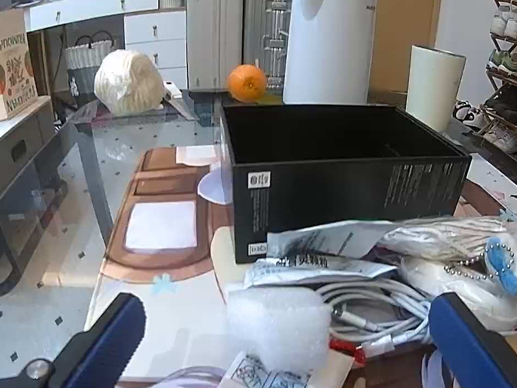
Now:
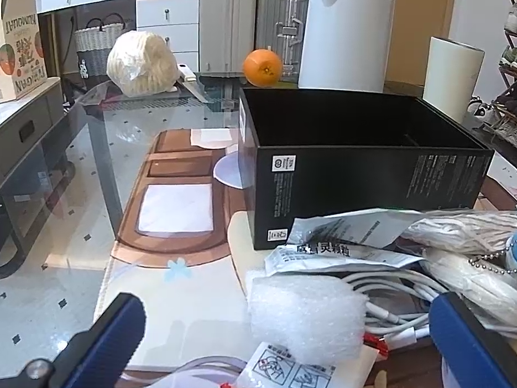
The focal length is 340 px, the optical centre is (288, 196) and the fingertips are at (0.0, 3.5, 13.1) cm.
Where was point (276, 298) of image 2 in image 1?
[248, 310]
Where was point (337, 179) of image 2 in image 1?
[313, 192]
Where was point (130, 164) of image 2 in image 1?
[120, 181]
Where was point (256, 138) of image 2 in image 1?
[232, 156]
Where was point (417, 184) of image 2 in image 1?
[393, 193]
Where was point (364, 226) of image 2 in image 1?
[339, 237]
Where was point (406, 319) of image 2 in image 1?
[384, 326]
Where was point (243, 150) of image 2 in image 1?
[225, 167]
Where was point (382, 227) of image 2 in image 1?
[357, 238]
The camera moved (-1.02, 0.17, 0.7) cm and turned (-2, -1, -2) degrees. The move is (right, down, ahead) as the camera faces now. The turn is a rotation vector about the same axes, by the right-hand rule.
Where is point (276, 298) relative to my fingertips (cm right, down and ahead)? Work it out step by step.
Match in image 1: (248, 310)
Lens distortion: too large to triangulate
Depth: about 11.8 cm
Right of the camera: about -0.4 cm
Down from the camera: about 3.7 cm
From the fingertips = (right, down, depth) - fingertips = (-0.4, 3.7, 11.8) - (0.0, 3.5, 13.1) = (-0.4, 0.2, -1.3) cm
Would closing now pinch that exact spot? yes
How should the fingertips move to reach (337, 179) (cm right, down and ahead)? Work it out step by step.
Match in image 1: (313, 192)
Lens distortion: small
Without the rotation = (313, 192) rotated by (2, 1, 2) degrees = (319, 181)
Parallax in x = 319 - 337 = -18 px
Pixels from centre = 319 - 288 = 31 px
Depth = (focal length * move right - pixels from centre * move ahead) / parallax = (340 * (-1.02) - 31 * 0.7) / (-18) = (-346.8 - 21.7) / (-18) = -368.5 / (-18) = 20.5 cm
Right of the camera = (x - centre x) * depth / focal length = (337 - 288) * 20.5 / 340 = 3.0 cm
Down from the camera = (y - centre y) * depth / focal length = (179 - 196) * 20.5 / 340 = -1.0 cm
From the fingertips = (right, down, depth) - fingertips = (3.0, -1.0, 20.5) - (0.0, 3.5, 13.1) = (3.0, -4.5, 7.4) cm
Would closing now pinch that exact spot? no
